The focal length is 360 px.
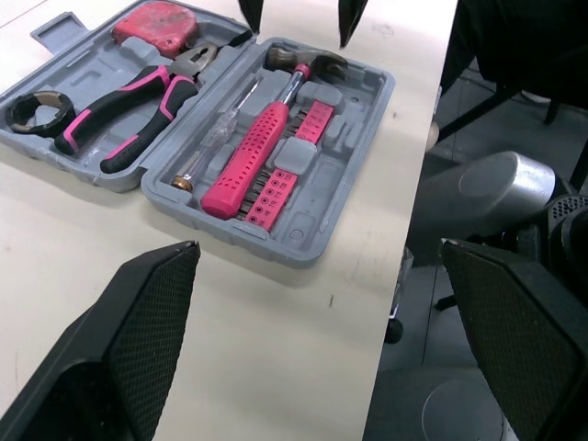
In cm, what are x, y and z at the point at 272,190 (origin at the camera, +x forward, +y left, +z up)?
(22.7, 1.3, 2.0)

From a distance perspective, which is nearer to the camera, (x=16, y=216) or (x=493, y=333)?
(x=493, y=333)

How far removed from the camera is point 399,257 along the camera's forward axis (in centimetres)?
22.4

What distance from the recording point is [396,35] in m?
0.363

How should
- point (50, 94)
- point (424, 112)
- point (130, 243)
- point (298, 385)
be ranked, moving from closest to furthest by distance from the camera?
point (298, 385) < point (130, 243) < point (50, 94) < point (424, 112)

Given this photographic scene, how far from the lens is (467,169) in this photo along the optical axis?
0.400 meters

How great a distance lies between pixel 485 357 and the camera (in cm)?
8.1

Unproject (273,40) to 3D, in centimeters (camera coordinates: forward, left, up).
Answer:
(31.4, 1.8, 15.8)

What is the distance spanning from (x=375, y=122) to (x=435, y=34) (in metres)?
0.179

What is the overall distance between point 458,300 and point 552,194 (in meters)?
0.323

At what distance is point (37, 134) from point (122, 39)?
0.394ft

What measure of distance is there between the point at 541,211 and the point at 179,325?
1.005 ft

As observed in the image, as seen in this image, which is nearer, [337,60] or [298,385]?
[298,385]

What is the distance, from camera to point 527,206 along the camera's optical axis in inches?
13.35

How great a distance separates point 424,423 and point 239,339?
0.517 ft

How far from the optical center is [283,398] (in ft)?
0.582

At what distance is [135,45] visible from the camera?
0.298 m

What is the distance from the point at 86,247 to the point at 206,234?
69 millimetres

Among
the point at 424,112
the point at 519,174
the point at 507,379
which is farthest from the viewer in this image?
the point at 519,174

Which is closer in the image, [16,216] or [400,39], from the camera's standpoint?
[16,216]

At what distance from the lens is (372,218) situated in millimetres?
238

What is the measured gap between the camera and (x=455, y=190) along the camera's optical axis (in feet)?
1.321

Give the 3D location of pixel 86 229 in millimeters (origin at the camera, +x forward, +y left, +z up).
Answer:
(218, 124, -3)
